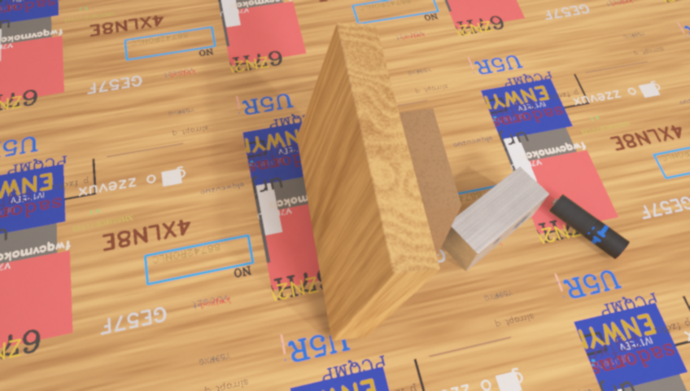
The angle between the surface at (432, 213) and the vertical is 1°.
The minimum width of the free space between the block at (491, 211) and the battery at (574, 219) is 1 centimetre.
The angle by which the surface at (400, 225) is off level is 13°.
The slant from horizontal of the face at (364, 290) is 77°.
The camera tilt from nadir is 26°.
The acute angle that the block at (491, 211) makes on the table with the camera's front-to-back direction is 47°.
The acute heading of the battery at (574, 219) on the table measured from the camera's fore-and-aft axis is 52°.
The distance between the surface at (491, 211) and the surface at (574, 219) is 6 centimetres.
